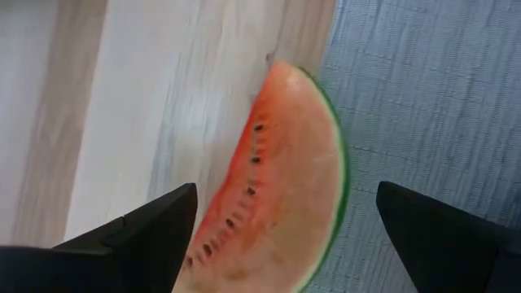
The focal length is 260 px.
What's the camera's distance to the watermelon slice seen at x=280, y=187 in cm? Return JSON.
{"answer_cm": 12.7}
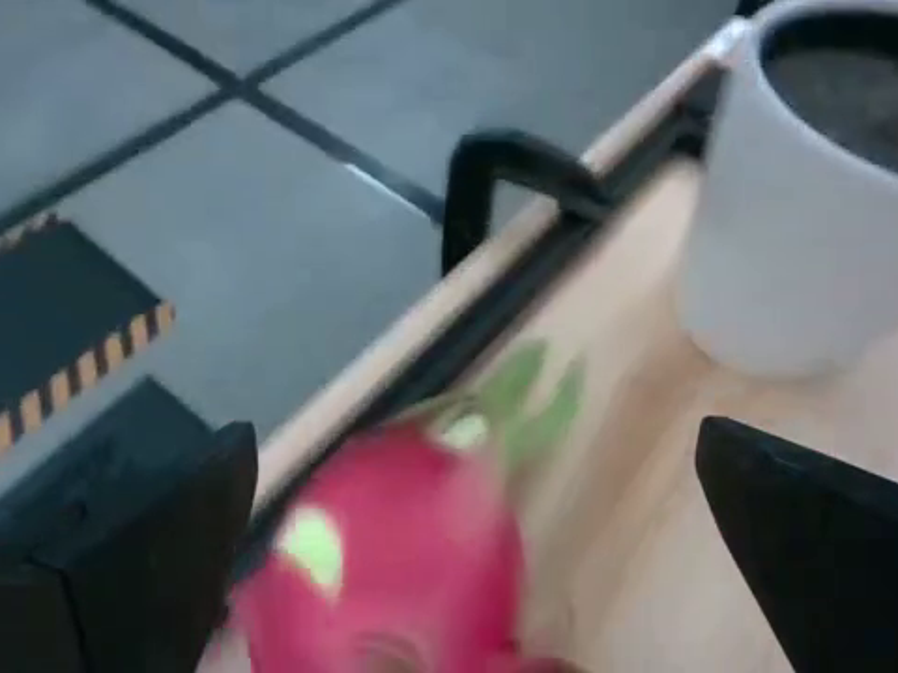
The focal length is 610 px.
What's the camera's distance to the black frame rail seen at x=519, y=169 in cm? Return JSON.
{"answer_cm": 35.7}
